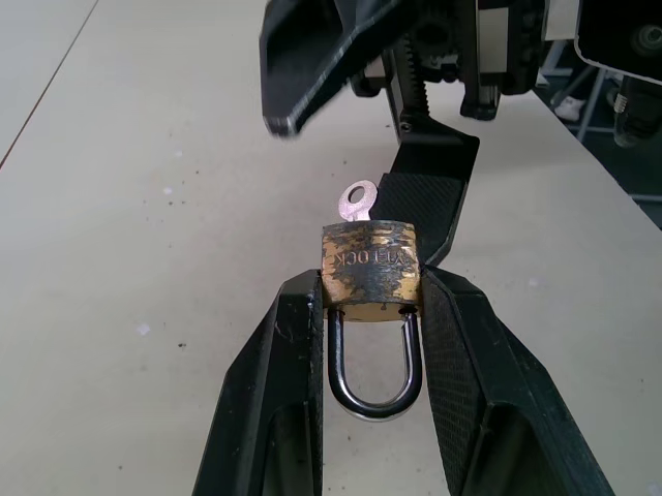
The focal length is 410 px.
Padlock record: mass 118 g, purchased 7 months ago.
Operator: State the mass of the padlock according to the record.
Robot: The padlock's recorded mass is 118 g.
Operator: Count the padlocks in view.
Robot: There is one padlock in view.
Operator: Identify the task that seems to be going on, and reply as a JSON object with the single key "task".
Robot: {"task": "using grippers to hold a padlock and turn or handle its key"}
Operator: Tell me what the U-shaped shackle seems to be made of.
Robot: The shackle seems to be made of shiny metal, probably steel.
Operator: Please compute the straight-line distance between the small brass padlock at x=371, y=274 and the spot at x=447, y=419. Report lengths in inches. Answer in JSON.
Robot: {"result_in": 1.3}
